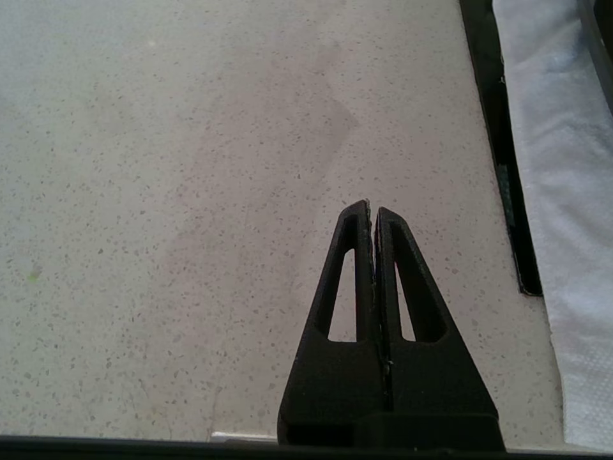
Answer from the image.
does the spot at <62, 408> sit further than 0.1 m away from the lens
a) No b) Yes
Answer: b) Yes
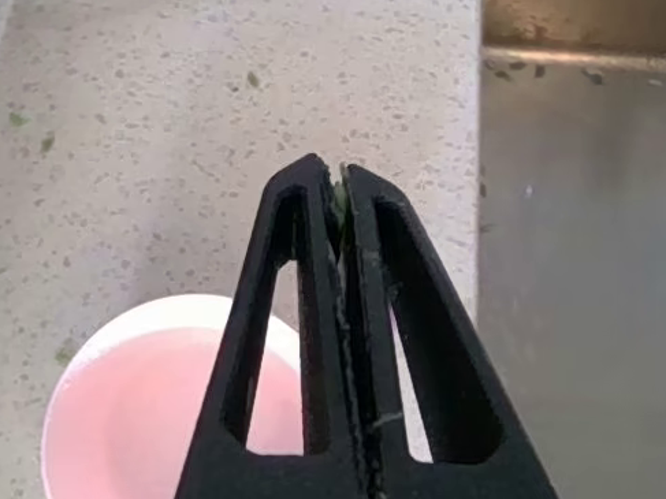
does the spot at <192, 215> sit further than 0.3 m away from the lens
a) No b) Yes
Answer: b) Yes
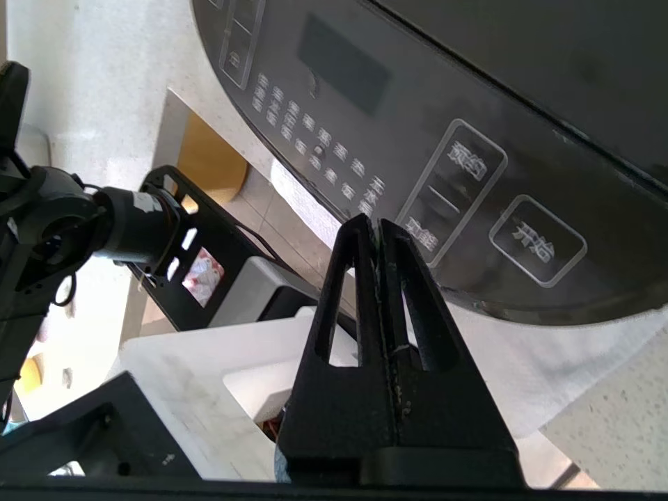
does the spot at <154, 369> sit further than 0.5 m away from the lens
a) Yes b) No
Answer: b) No
